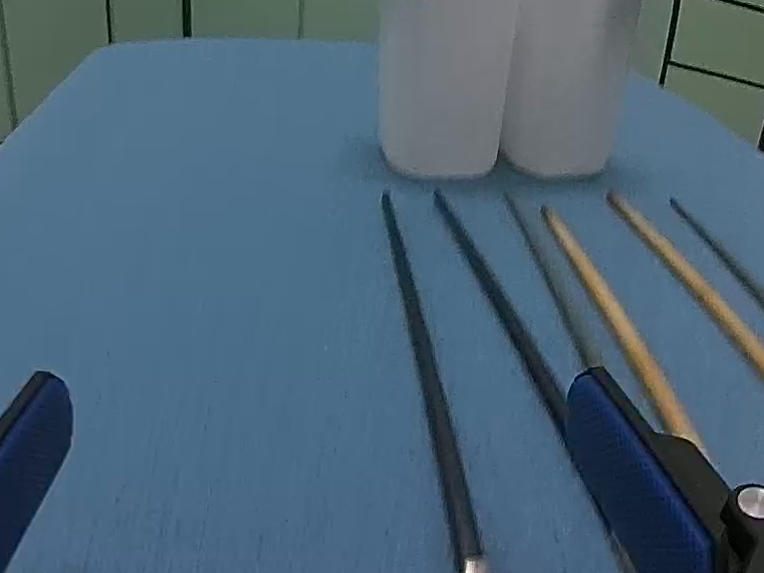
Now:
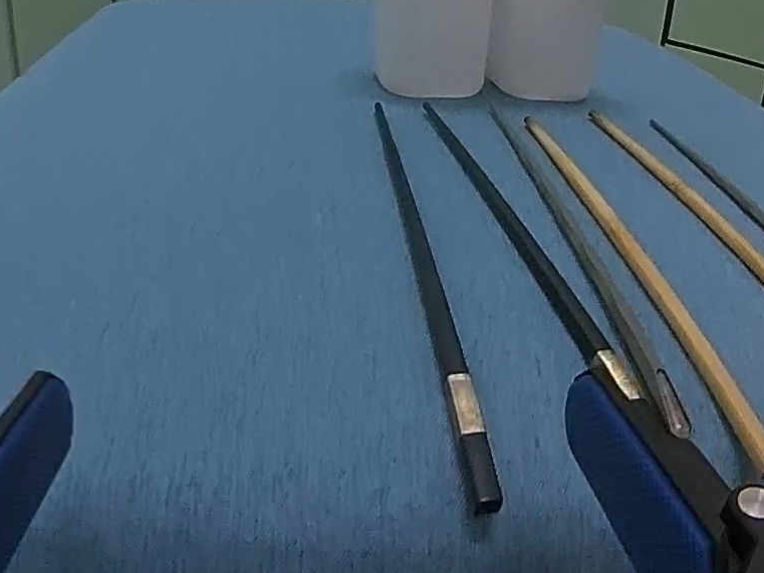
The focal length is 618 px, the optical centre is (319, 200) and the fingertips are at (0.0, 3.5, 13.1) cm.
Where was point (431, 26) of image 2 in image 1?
[442, 104]
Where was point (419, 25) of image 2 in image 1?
[429, 102]
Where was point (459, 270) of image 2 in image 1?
[473, 417]
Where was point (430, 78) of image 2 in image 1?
[440, 158]
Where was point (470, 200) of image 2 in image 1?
[485, 319]
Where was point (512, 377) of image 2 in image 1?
[528, 554]
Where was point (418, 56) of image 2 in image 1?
[428, 135]
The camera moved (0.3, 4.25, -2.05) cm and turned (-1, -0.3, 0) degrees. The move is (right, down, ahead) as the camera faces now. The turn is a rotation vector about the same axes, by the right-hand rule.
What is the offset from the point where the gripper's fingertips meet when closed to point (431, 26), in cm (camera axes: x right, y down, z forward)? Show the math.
In image 1: (442, 104)
Lens distortion: too large to triangulate
Depth by eye ≈ 33.8 cm
Right of the camera ≈ 6.4 cm
Down from the camera ≈ -9.9 cm
From the fingertips = (right, down, depth) − fingertips = (6.4, -9.9, 33.8) − (0.0, 3.5, 13.1) = (6.4, -13.4, 20.7) cm
Between the fingers? no
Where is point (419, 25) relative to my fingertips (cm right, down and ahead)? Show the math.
In image 1: (429, 102)
Lens distortion: too large to triangulate
Depth by eye ≈ 33.8 cm
Right of the camera ≈ 5.7 cm
Down from the camera ≈ -10.0 cm
From the fingertips = (right, down, depth) − fingertips = (5.7, -10.0, 33.8) − (0.0, 3.5, 13.1) = (5.7, -13.5, 20.7) cm
Between the fingers? no
